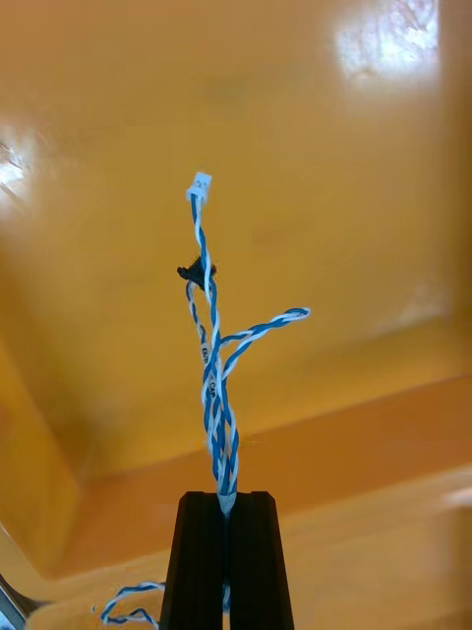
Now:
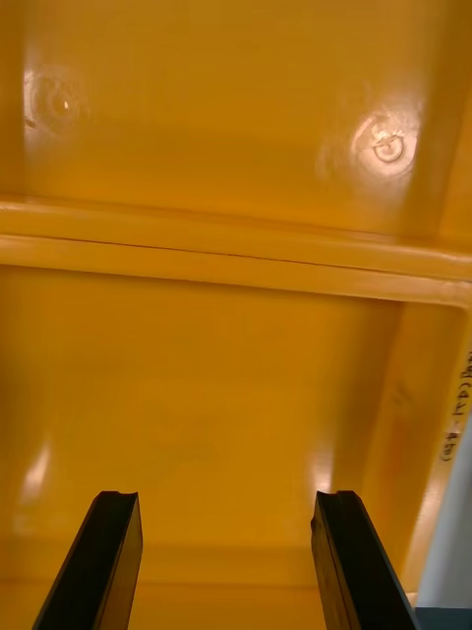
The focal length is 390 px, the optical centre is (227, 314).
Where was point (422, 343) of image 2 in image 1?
out of view
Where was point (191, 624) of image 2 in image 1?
out of view
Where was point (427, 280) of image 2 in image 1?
out of view
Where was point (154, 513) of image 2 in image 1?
out of view
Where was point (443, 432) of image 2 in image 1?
out of view
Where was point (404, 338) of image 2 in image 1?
out of view
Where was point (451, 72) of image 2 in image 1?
out of view
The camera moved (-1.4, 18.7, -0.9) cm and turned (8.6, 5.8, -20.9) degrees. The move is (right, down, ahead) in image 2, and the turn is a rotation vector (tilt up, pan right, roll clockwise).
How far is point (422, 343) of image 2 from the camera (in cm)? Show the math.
Match in image 1: out of view, so can't triangulate
Estimated depth: about 26.2 cm
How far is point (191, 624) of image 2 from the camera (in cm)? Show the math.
Match in image 1: out of view, so can't triangulate
Estimated depth: about 29.4 cm
